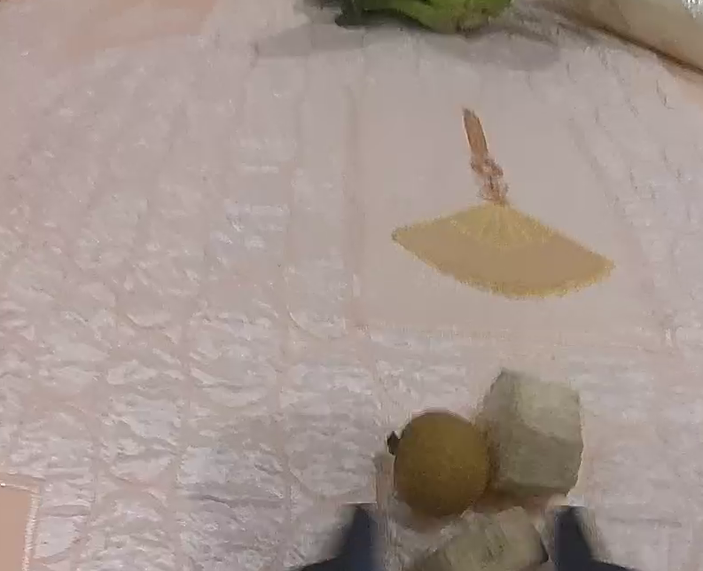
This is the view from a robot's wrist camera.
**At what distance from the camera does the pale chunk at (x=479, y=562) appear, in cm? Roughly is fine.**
10

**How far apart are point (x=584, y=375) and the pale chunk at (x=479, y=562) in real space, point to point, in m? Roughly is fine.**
0.08

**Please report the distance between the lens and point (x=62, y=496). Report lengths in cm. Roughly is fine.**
13

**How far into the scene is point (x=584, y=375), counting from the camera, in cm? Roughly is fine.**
15

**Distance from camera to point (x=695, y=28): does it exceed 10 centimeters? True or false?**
True

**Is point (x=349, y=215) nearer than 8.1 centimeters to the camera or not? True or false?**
False

